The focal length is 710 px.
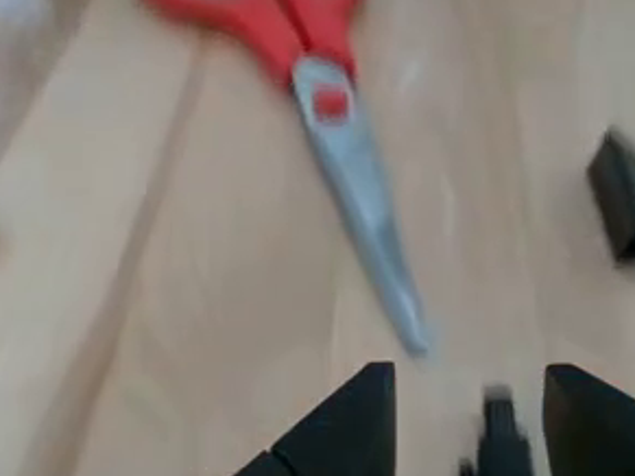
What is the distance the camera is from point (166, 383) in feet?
0.492

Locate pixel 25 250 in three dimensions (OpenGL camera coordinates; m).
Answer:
(-0.069, -0.003, -0.178)

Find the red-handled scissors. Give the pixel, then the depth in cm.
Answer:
(282, 25), 22.3 cm

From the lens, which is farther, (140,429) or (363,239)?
(363,239)

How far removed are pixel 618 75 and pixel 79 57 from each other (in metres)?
0.167

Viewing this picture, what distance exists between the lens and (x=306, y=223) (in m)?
0.177

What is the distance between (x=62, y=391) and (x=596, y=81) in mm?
167

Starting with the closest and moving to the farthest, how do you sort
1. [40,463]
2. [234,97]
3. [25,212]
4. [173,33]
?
1. [40,463]
2. [25,212]
3. [234,97]
4. [173,33]

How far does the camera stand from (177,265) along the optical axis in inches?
6.74

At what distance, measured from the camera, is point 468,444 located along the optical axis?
0.135 meters

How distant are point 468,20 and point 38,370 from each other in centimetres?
16.7

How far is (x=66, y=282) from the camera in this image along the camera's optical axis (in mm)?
170

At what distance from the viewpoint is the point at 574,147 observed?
18.8 centimetres

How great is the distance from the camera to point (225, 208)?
183 millimetres

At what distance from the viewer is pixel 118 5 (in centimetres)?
25.0

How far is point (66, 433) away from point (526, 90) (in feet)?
0.499

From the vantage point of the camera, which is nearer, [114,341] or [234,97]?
[114,341]

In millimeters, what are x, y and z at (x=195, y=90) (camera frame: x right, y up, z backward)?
(-35, 43, -216)
